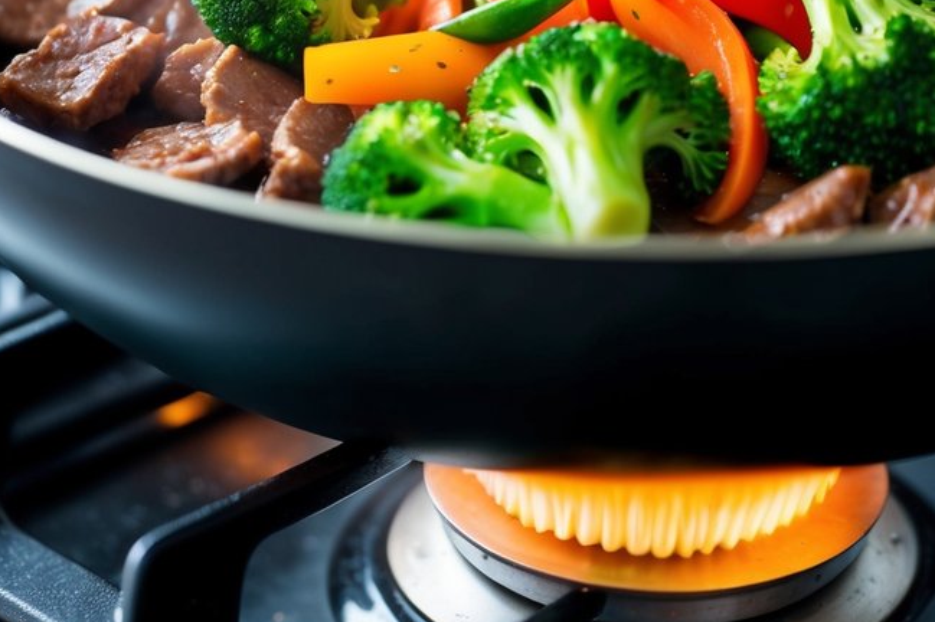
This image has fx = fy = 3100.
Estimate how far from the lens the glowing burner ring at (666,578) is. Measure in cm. That's 65.4 centimetres.
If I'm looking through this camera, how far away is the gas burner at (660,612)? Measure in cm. 65.6 centimetres, roughly.
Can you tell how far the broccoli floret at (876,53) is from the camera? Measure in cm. I'd say 63.5 centimetres.
